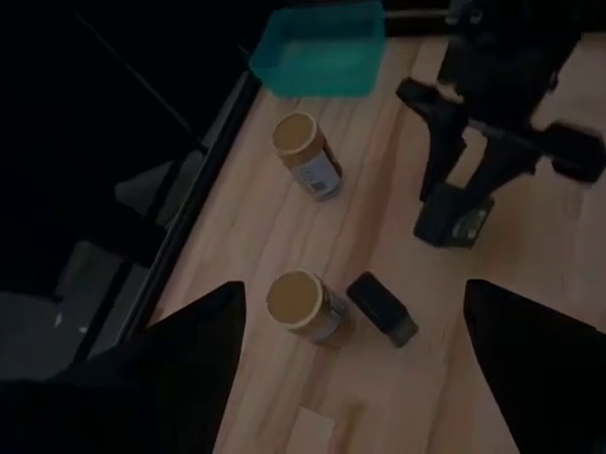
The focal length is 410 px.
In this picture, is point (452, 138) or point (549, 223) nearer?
point (452, 138)

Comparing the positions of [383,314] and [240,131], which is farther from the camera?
[240,131]

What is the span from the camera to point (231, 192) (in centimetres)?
61.5

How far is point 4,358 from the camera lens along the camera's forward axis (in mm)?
1935

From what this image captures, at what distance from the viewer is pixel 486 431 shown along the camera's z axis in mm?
368

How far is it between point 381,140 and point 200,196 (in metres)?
0.281

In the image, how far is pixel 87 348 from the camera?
1763 millimetres

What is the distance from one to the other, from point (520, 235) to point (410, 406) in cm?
21.5

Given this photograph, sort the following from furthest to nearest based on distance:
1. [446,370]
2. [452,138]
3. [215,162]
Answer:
[215,162] → [446,370] → [452,138]

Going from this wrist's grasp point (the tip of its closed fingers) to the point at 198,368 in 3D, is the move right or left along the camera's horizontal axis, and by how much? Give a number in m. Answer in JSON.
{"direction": "left", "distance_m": 0.034}

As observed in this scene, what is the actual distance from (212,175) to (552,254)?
0.472 meters

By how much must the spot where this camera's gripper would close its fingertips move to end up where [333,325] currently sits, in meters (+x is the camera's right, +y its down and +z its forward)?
(0.016, 0.078, 0.295)

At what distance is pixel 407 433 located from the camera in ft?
1.288

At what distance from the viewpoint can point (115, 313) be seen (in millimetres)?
1785

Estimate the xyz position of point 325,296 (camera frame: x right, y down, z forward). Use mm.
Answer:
(20, 64, 373)

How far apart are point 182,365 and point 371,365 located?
39.7cm

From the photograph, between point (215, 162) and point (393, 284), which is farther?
point (215, 162)

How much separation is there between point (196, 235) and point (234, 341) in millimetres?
530

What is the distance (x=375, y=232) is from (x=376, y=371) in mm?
162

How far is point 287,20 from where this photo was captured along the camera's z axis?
0.670 metres

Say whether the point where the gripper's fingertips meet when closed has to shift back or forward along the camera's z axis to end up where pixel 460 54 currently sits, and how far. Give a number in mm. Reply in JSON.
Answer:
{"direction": "forward", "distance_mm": 197}

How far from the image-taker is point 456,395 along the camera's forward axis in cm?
39.0

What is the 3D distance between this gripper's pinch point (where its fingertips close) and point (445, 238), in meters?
0.274

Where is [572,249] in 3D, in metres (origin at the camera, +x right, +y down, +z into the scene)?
(0.276, 0.023, 0.404)

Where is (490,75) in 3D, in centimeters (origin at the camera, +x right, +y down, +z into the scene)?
(13.8, -11.2, 29.4)

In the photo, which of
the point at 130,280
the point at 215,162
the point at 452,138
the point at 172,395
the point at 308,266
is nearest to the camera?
the point at 172,395

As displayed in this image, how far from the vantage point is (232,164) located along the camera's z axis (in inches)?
25.18
